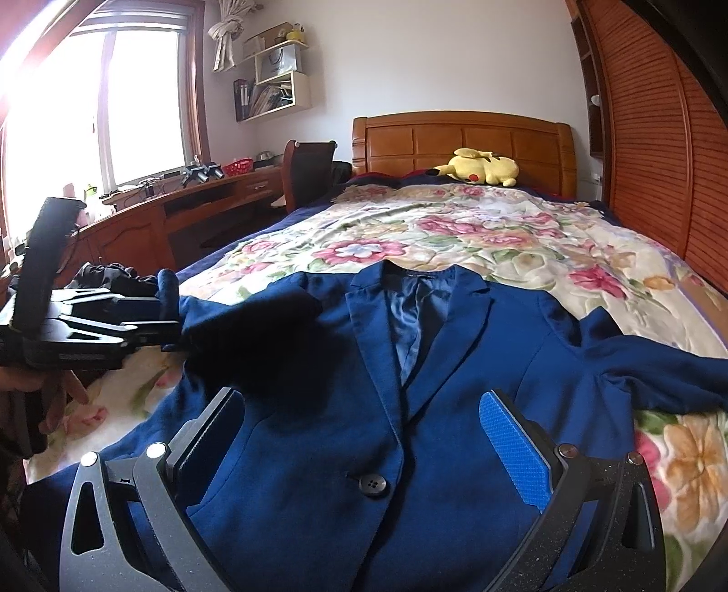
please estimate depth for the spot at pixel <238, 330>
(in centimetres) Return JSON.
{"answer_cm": 25.5}
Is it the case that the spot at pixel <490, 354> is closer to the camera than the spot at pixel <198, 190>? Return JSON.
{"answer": true}
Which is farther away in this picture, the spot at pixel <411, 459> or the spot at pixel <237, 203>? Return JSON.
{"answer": "spot at pixel <237, 203>"}
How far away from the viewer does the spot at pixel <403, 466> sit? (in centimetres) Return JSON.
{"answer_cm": 17.4}
